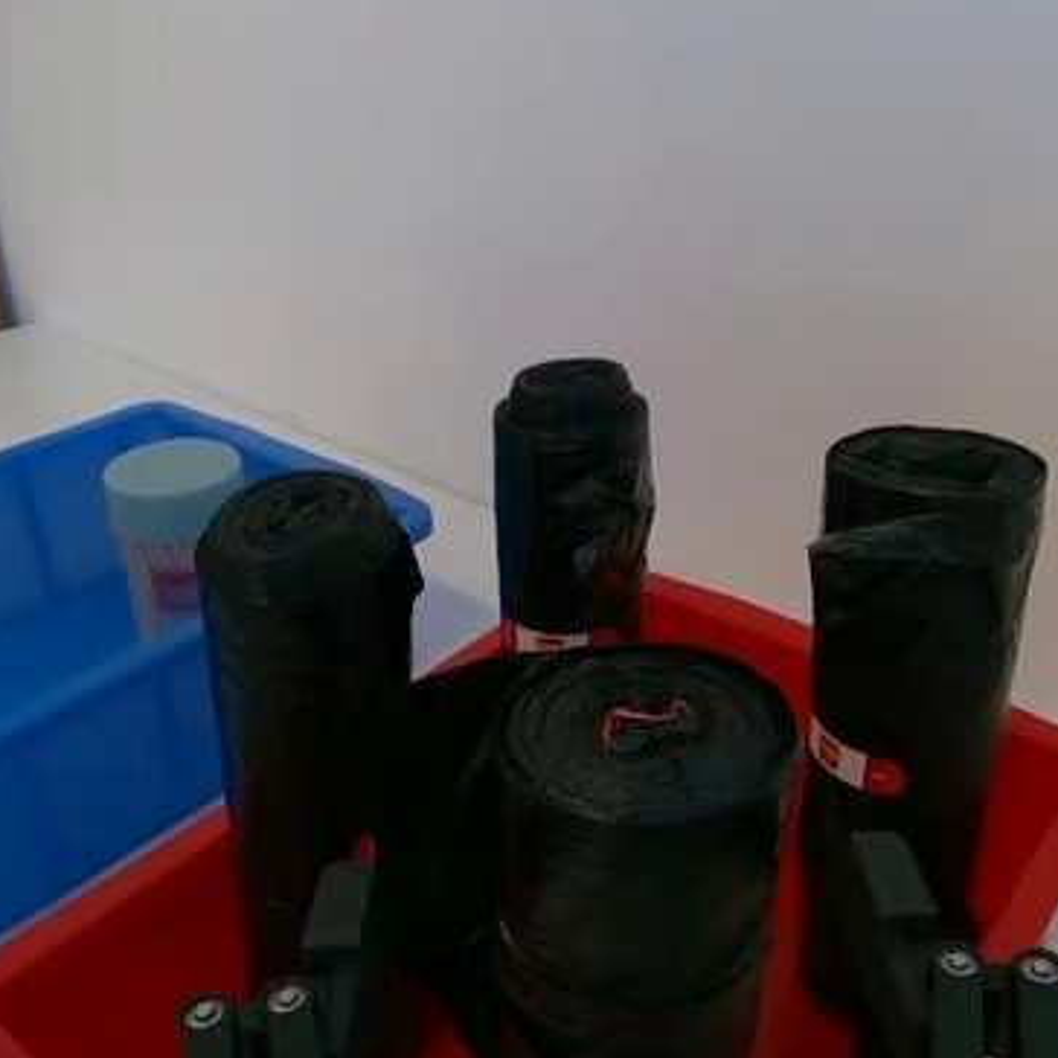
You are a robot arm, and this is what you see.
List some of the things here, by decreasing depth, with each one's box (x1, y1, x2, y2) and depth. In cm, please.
- white plastic bottle: [105, 439, 244, 637]; 40.3 cm
- black garbage bag roll: [494, 358, 654, 651]; 28.3 cm
- black garbage bag roll: [802, 427, 1046, 936]; 23.1 cm
- black garbage bag roll: [195, 471, 421, 985]; 20.9 cm

